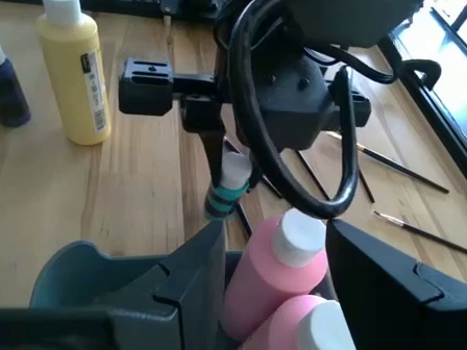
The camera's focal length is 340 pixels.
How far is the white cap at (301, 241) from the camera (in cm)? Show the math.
Actual size: about 2.3 cm
Edge pixels: (278, 230), (319, 251)
Apparent size = sqrt((319 - 278)^2 + (251 - 230)^2) = 46 px
Distance from the camera = focal length * actual size / apparent size = 340 * 2.3 / 46 = 17.0 cm
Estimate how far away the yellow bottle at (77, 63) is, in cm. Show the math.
Actual size: about 4.7 cm
Edge pixels: (48, 70), (100, 59)
Apparent size = sqrt((100 - 48)^2 + (70 - 59)^2) = 53 px
Distance from the camera = focal length * actual size / apparent size = 340 * 4.7 / 53 = 30.2 cm
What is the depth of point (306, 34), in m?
0.140
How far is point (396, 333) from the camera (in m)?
0.067
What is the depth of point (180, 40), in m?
0.550
